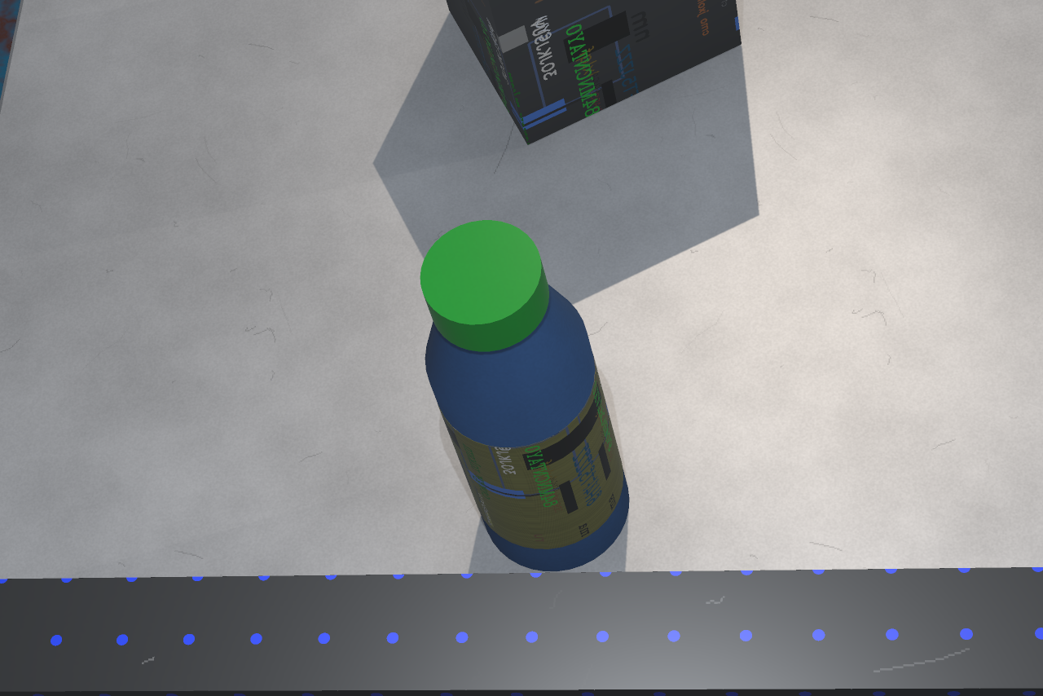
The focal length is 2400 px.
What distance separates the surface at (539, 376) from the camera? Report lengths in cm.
Approximately 60.0 centimeters.
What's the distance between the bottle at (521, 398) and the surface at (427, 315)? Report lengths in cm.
Approximately 13.5 centimeters.
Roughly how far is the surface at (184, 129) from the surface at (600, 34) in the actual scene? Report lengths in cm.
Approximately 14.6 centimeters.
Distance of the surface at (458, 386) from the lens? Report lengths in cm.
Approximately 60.4 centimeters.
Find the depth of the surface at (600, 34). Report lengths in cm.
Approximately 73.0 centimeters.
